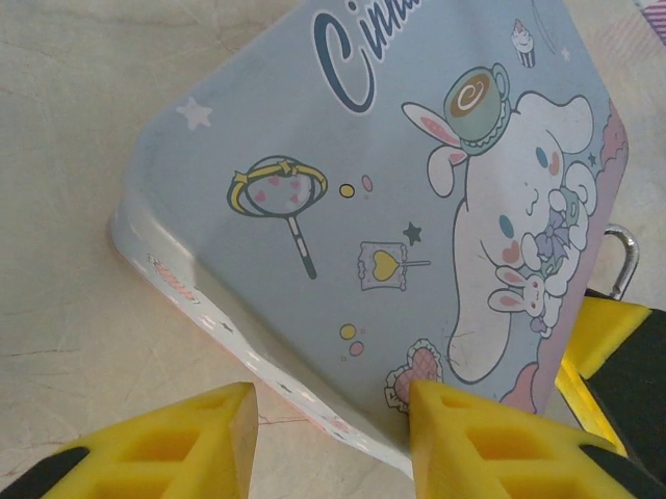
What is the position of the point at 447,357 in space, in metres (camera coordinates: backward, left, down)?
(-0.105, -0.031, 0.027)

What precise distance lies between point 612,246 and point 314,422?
298 millimetres

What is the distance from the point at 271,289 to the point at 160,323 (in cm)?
7.2

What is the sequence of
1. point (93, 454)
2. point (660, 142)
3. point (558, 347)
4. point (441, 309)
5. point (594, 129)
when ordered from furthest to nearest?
1. point (660, 142)
2. point (594, 129)
3. point (558, 347)
4. point (441, 309)
5. point (93, 454)

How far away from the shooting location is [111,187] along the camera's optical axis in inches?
5.22

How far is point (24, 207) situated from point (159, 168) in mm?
74

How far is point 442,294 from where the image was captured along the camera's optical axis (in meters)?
0.107

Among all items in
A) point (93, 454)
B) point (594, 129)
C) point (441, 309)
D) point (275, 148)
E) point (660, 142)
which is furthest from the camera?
point (660, 142)

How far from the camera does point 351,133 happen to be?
0.095m

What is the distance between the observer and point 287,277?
8.4 cm

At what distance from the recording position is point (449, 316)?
0.351 ft

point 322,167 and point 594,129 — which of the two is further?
point 594,129

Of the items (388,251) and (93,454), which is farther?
(388,251)

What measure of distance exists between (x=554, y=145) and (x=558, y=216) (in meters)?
0.026

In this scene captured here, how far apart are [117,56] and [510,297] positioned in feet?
0.495

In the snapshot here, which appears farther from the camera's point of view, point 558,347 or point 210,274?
point 558,347

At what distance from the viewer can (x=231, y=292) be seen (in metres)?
0.078

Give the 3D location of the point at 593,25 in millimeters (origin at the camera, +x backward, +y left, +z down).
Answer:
(-362, -238, -202)

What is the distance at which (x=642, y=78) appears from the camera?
41.3cm

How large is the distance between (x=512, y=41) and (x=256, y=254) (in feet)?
0.390

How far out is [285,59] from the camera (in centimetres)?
8.8

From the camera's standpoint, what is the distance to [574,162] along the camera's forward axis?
0.151m

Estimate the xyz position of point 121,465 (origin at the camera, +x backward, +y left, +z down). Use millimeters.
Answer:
(-60, 31, 32)
